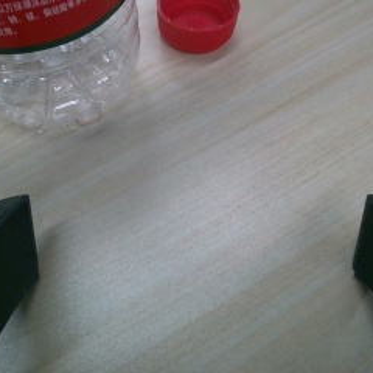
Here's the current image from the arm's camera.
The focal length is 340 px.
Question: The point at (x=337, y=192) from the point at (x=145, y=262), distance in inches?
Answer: 2.6 in

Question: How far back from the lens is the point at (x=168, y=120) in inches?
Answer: 4.8 in

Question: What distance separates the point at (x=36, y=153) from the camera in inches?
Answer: 4.4 in

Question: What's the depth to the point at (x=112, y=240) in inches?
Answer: 4.0 in

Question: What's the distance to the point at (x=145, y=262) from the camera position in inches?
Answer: 3.9 in

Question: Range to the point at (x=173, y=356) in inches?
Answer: 3.5 in

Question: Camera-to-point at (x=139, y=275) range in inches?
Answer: 3.8 in

